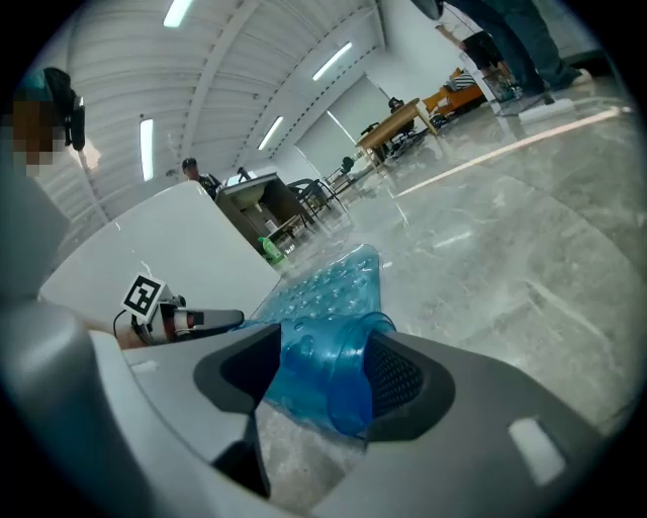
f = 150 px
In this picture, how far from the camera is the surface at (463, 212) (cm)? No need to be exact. Estimated at 18 cm.
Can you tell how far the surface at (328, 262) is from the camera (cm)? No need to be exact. Roughly 41 cm from the viewpoint.
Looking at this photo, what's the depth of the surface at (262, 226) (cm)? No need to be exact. I'd estimate 163 cm.
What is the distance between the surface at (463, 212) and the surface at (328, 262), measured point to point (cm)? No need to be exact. roughly 32 cm
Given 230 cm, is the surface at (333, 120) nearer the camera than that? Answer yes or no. no
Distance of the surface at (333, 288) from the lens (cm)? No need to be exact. About 27 cm from the camera.
